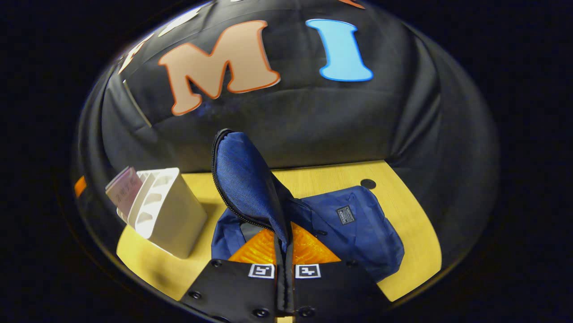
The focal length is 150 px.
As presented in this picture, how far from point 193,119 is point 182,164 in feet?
0.97

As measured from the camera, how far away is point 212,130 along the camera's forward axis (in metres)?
0.40

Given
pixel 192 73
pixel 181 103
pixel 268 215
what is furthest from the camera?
pixel 181 103

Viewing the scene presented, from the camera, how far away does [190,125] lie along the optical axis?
14.94 inches

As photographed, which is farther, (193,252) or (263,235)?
(193,252)

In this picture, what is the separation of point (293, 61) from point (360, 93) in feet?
0.64

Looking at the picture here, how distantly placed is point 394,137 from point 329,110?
0.823ft

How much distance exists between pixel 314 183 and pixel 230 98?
36.7 centimetres

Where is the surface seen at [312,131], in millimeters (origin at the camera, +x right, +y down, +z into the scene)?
(73, -110, 389)

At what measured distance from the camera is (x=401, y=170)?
1.347 feet

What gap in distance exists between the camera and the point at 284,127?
0.39 meters

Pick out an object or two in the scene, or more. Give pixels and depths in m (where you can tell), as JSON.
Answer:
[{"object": "rack", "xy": [170, 220]}, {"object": "blue schoolbag", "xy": [358, 229]}, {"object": "yellow table", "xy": [403, 197], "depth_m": 0.289}, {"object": "pinkish book", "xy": [123, 190]}]

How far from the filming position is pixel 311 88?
304mm

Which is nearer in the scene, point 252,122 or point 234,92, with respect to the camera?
point 234,92

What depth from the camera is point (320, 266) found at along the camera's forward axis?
0.204ft

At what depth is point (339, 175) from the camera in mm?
432

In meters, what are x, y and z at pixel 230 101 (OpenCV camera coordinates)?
(-0.153, -0.198, 0.330)

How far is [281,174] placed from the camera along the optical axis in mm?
479
